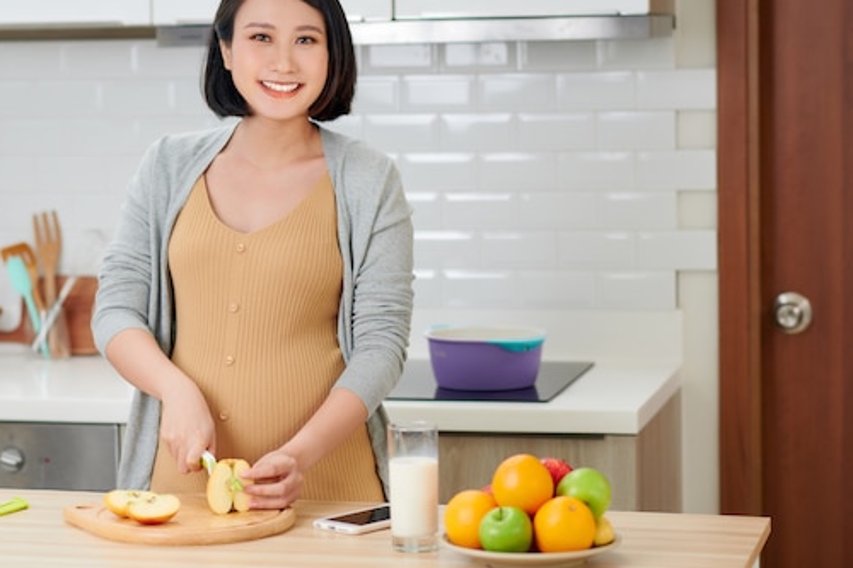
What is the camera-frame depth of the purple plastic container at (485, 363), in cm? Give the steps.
Edge pixels: (429, 356), (541, 356)
Physical size across the line of sight ≈ 22.0 cm
Size in the image = 541 - 429 = 112 px
Focal length ≈ 1640 px
Depth = focal length * physical size / size in the image = 1640 * 22.0 / 112 = 322.1 cm
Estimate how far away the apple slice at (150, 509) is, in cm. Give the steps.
Edge pixels: (127, 509), (179, 509)
Physical size across the line of sight ≈ 6.7 cm
Size in the image = 179 - 127 = 52 px
Depth = focal length * physical size / size in the image = 1640 * 6.7 / 52 = 211.3 cm
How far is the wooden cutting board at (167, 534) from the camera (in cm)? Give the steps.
Edge pixels: (65, 522), (296, 514)
Physical size across the line of sight ≈ 29.3 cm
Size in the image = sqrt((296 - 65)^2 + (522 - 514)^2) = 231 px
Depth = focal length * physical size / size in the image = 1640 * 29.3 / 231 = 208.0 cm
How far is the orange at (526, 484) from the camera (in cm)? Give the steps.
Edge pixels: (490, 485), (554, 485)
Physical size across the line of sight ≈ 7.5 cm
Size in the image = 554 - 490 = 64 px
Depth = focal length * physical size / size in the image = 1640 * 7.5 / 64 = 192.2 cm
